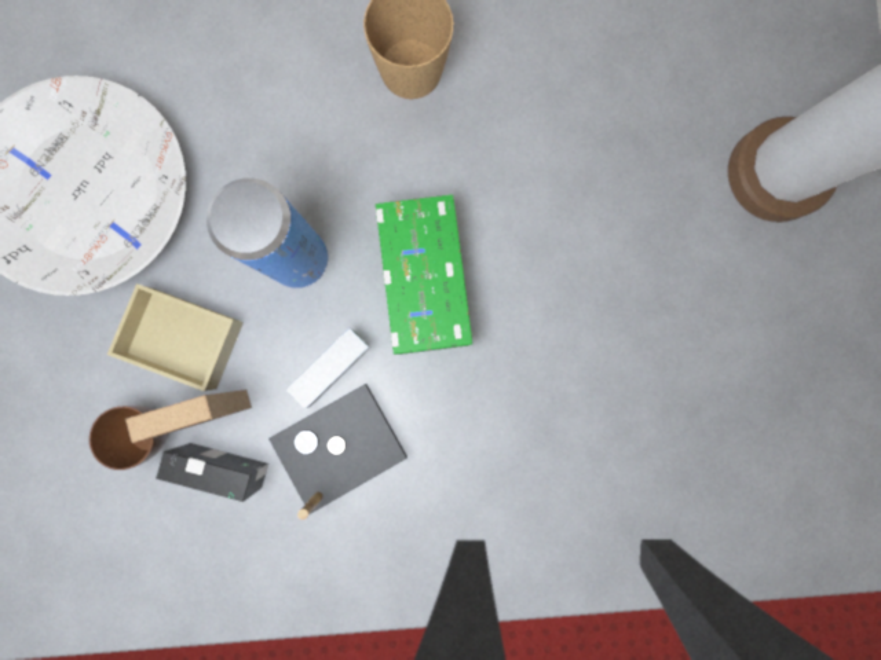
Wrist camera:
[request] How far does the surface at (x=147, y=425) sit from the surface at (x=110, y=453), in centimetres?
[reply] 9.0
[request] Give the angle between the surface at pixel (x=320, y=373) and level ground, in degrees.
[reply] 0
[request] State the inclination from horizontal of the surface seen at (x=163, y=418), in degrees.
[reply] 0
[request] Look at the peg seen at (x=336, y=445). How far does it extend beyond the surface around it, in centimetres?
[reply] 0.7
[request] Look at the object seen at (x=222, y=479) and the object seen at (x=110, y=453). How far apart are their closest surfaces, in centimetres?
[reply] 1.1
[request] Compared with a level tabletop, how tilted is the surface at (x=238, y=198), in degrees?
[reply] 0
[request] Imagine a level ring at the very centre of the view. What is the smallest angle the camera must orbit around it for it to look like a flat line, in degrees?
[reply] 86
